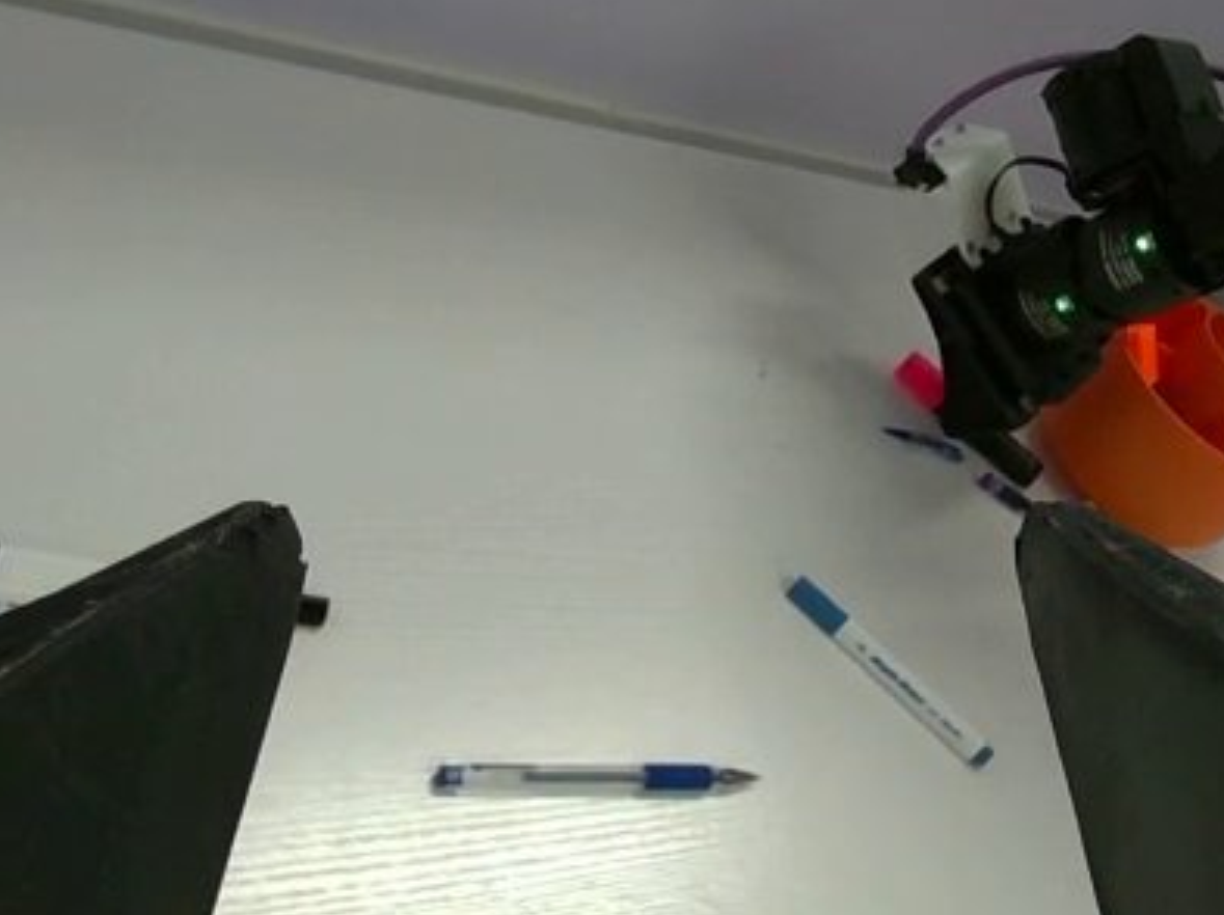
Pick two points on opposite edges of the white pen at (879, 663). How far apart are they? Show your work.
Actual size ≈ 12.1 cm
Edge pixels: (792, 583), (984, 760)
Size in pixels = √((984 − 792)² + (760 − 583)²) = 261 px
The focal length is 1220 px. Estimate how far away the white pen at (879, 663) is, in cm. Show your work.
Depth = focal length × actual size / size in pixels = 1220 × 12.1 / 261 = 56.6 cm
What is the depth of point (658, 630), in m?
0.537
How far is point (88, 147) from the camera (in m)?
0.566
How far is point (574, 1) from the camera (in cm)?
73.9
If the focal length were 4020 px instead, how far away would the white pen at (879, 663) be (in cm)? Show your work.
Depth = focal length × actual size / size in pixels = 4020 × 12.1 / 261 = 186.4 cm
